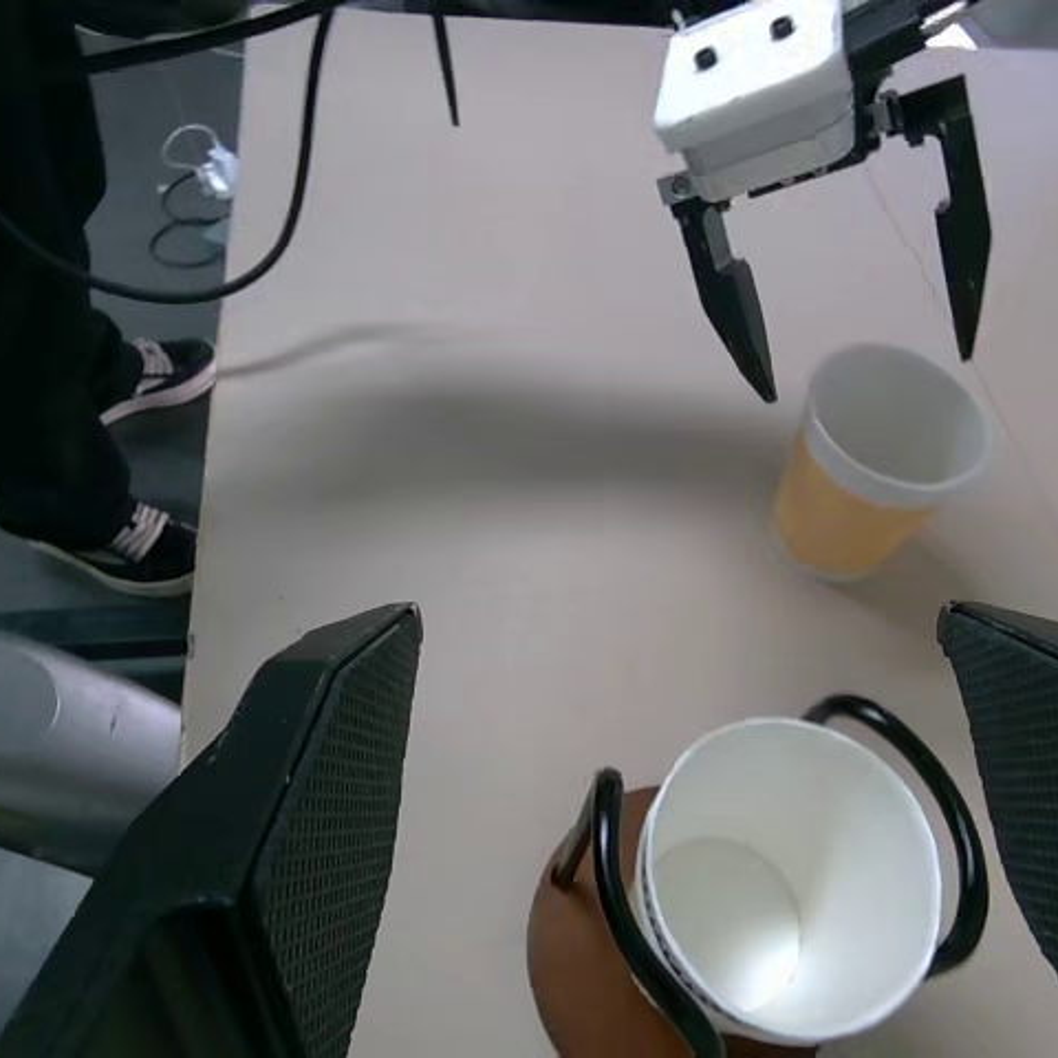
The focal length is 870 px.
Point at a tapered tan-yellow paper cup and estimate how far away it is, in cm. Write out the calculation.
Position in the image: (895, 439)
Opposite edges: (781, 538), (946, 373)
Span in the image = sqrt((946 - 781)^2 + (538 - 373)^2) = 233 px
Actual span: about 9.6 cm
Distance = focal length * actual span / span in the image = 870 * 9.6 / 233 = 35.8 cm
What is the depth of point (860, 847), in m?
0.242
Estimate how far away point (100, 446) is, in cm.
102.1
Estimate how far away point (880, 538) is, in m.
0.351
